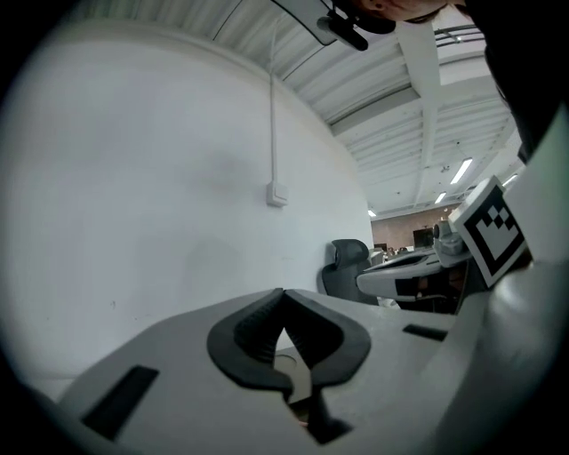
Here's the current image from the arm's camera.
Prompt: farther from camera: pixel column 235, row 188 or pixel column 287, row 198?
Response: pixel column 287, row 198

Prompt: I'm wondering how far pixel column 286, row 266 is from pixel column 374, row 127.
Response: 90.5 inches

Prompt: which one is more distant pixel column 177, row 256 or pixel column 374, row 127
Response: pixel column 374, row 127

